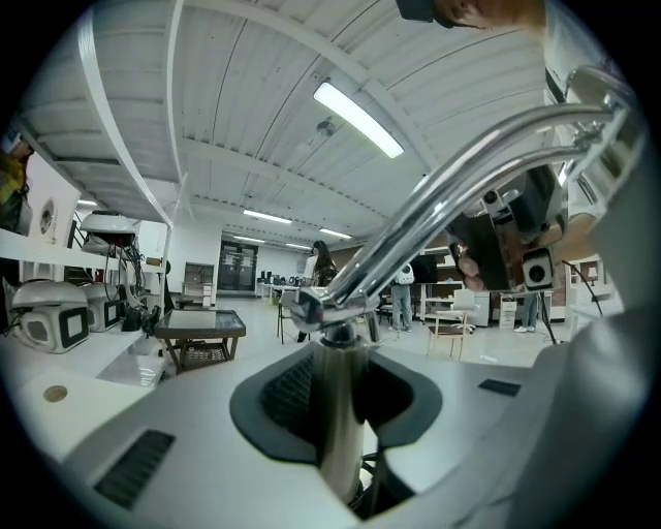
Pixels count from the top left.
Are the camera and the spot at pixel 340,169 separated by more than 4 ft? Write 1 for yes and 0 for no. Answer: 1
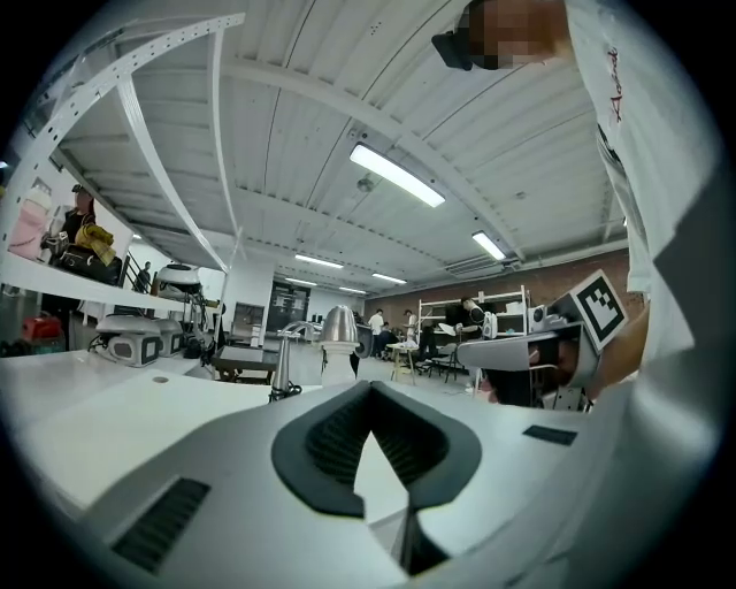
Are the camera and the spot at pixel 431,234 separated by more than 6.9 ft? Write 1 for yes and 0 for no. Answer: 1
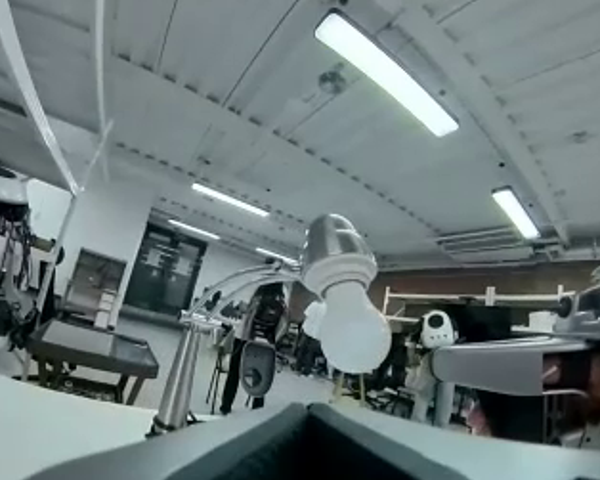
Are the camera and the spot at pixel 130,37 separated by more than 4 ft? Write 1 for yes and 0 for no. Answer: 1
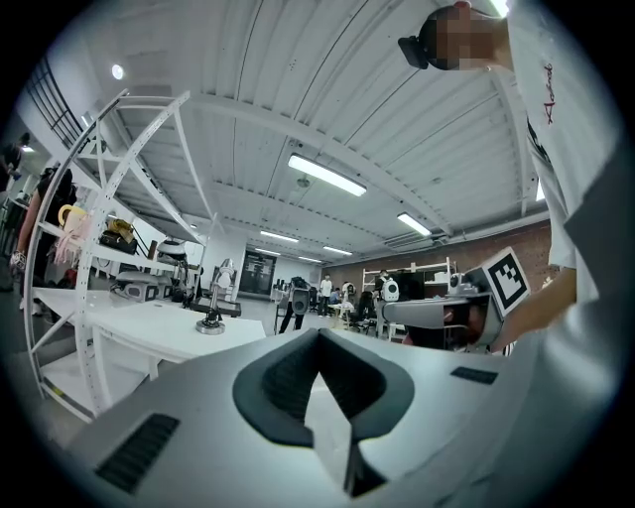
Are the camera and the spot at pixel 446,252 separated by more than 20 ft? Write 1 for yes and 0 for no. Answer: 0
